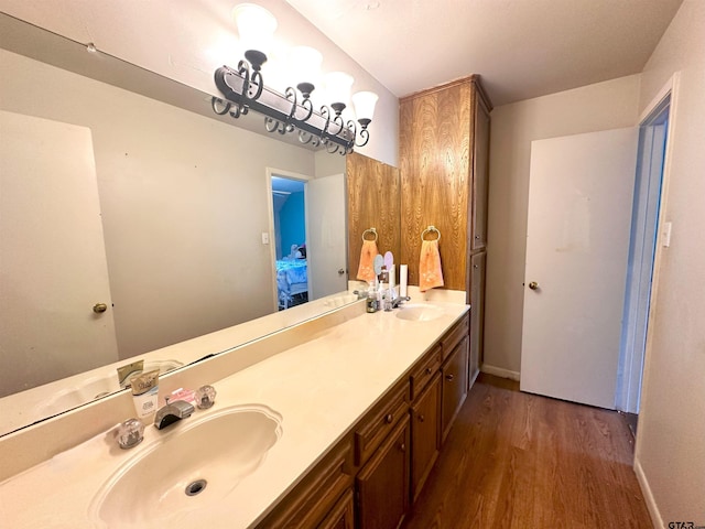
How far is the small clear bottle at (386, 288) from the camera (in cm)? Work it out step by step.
Endpoints: (384, 265), (387, 311)
Real size ≈ 32.8 cm
Size in the image = √((387 − 384)² + (311 − 265)²) = 46 px
Focal length ≈ 290 px
Depth = focal length × real size ÷ size in the image = 290 × 32.8 ÷ 46 = 206.8 cm
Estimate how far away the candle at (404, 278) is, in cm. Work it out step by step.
Endpoints: (404, 264), (403, 297)
Real size ≈ 25.9 cm
Size in the image = √((404 − 403)² + (297 − 264)²) = 33 px
Depth = focal length × real size ÷ size in the image = 290 × 25.9 ÷ 33 = 227.6 cm
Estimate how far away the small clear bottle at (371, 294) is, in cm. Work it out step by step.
Endpoints: (373, 280), (373, 313)
Real size ≈ 22.9 cm
Size in the image = 313 − 280 = 33 px
Depth = focal length × real size ÷ size in the image = 290 × 22.9 ÷ 33 = 201.2 cm
